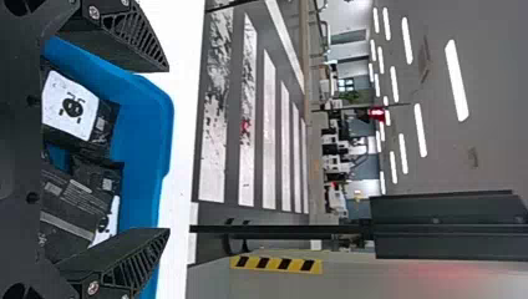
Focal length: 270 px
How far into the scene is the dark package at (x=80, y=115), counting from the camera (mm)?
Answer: Maybe 296 millimetres.
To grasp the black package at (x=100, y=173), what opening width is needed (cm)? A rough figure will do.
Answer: My estimate is 4 centimetres.
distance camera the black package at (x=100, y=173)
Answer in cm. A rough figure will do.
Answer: Roughly 33 centimetres.
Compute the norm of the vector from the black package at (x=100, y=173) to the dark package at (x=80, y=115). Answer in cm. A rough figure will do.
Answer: Just about 8 centimetres.
